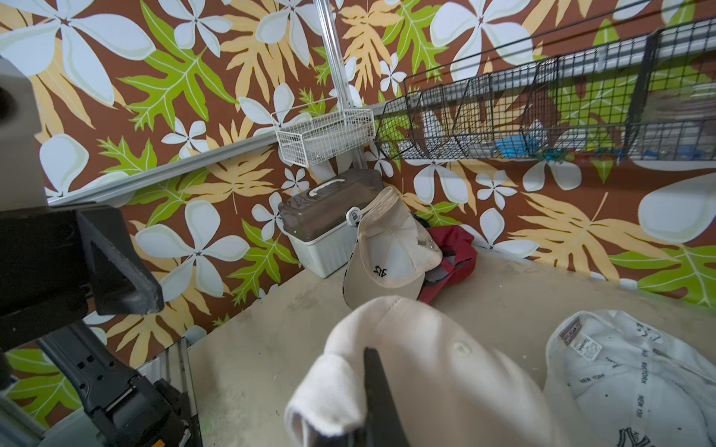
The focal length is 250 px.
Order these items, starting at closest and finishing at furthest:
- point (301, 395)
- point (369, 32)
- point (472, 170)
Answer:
point (301, 395) → point (472, 170) → point (369, 32)

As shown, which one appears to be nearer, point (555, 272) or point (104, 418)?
point (104, 418)

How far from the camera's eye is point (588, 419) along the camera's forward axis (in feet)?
1.049

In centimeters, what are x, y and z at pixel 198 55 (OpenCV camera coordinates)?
(-38.5, -38.3, 61.3)

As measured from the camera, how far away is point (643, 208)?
0.439 meters

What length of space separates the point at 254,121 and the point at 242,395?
24.86 inches

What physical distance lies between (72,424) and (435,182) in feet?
3.369

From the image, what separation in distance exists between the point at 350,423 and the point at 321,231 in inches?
26.65

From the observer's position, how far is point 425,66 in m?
0.620

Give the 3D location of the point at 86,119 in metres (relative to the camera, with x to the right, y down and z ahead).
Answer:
(-0.554, -0.199, 0.513)

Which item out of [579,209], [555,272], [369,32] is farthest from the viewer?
[369,32]

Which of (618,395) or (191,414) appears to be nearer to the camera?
(618,395)

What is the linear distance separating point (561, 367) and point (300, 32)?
0.954 metres

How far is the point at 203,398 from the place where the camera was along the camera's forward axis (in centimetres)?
52.1

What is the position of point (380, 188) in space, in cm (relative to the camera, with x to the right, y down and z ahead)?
(8.2, -10.8, 84.0)

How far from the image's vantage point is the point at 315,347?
552 mm

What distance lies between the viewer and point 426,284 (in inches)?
22.37

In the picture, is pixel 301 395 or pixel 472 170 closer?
pixel 301 395

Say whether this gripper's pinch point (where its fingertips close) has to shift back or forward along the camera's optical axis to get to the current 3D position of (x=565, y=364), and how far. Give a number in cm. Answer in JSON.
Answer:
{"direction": "forward", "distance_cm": 27.7}

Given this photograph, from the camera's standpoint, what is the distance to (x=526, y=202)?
23.00 inches

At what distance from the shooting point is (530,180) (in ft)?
1.827

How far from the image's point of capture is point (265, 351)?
0.582 m

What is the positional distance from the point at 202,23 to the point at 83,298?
0.696 m

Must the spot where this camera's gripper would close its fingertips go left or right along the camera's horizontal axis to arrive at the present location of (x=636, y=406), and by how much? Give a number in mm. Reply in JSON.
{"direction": "right", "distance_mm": 351}

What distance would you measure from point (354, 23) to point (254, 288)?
0.809 metres

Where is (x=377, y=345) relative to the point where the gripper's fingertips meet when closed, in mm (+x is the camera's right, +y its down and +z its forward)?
(8, -4, 7)

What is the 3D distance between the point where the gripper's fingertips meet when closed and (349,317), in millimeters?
17
